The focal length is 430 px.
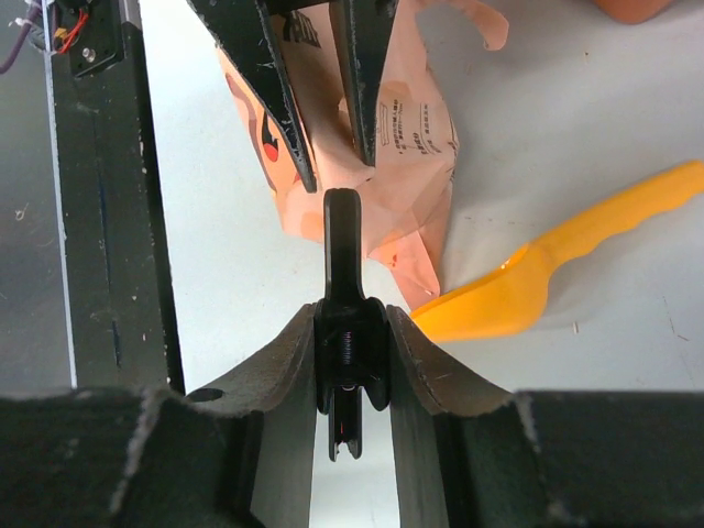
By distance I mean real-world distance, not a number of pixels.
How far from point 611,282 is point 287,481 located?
0.922ft

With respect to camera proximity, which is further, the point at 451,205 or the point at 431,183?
the point at 451,205

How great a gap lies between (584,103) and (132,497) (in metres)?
0.35

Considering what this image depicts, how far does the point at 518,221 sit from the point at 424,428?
27.6 cm

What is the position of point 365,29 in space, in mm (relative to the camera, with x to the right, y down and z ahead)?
(3, -81, 145)

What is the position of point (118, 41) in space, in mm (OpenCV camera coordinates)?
(-259, -245, 462)

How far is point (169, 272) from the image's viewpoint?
0.42m

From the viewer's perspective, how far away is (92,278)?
1.463ft

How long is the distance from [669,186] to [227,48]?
26.5cm

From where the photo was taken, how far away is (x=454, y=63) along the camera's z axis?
33.8cm

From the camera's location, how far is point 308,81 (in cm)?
19.3

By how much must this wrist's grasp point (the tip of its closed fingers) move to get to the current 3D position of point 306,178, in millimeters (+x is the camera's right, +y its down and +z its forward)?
(-21, -55, 38)

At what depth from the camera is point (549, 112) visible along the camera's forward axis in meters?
0.31

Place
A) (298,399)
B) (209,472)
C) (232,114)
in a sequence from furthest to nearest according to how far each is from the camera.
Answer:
1. (232,114)
2. (298,399)
3. (209,472)

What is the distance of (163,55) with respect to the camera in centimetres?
44.5

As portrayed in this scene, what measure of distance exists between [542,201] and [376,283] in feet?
0.45

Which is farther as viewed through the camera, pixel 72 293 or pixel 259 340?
pixel 72 293

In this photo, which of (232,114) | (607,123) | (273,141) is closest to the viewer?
(273,141)

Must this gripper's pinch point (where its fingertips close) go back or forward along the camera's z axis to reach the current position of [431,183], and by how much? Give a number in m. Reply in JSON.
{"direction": "forward", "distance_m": 0.095}

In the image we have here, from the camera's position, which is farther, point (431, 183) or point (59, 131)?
point (59, 131)

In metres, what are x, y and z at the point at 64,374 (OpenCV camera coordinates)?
(-0.308, 0.113, 0.448)

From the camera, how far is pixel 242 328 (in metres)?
0.38

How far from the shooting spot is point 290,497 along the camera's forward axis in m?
0.08

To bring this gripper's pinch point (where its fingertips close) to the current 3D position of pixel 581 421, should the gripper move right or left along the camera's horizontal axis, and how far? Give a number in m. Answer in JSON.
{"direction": "right", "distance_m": 0.019}

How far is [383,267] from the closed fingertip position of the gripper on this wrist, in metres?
0.20

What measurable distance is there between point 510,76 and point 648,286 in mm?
179

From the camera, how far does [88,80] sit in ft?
1.56
